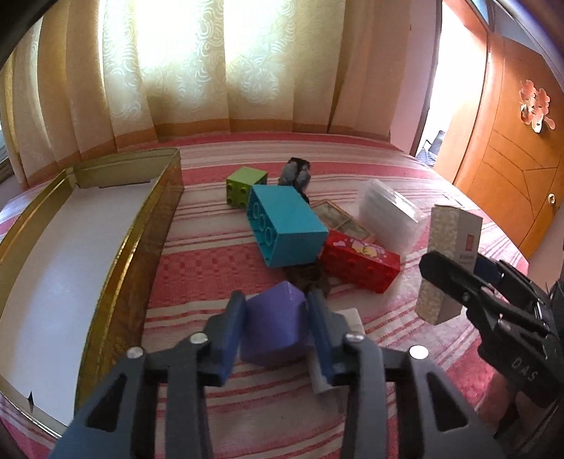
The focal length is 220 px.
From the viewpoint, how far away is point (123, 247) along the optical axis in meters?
0.101

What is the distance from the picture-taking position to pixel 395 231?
18.8 centimetres

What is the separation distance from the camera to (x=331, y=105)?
476 millimetres

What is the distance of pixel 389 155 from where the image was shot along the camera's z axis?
1.630 feet

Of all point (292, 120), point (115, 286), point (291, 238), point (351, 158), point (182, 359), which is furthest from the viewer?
point (292, 120)

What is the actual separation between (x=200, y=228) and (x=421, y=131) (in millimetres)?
966

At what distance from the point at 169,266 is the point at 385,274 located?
17.2cm

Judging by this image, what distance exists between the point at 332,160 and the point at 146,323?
371 millimetres

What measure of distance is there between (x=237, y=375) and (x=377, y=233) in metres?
0.183

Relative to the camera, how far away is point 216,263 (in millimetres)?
168

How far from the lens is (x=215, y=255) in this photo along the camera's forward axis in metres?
0.175

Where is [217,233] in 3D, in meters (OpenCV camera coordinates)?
(-0.060, 0.003, 0.197)

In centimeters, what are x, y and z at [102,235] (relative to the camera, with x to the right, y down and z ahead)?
(-18.2, 0.3, 16.5)

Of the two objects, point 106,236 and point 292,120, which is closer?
point 106,236

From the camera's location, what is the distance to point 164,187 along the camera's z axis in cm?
17.6

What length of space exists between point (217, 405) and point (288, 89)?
0.525 meters

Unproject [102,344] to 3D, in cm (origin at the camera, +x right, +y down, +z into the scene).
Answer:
(-8.5, 5.3, 6.4)

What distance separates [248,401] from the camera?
92mm

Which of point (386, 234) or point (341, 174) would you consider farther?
point (341, 174)

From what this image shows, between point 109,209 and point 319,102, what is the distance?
49.2cm

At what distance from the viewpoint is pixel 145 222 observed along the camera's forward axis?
13.4cm

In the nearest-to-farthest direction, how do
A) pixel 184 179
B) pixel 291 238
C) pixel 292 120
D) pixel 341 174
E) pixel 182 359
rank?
pixel 182 359
pixel 291 238
pixel 184 179
pixel 341 174
pixel 292 120

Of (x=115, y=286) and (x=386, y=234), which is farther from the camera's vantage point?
(x=386, y=234)
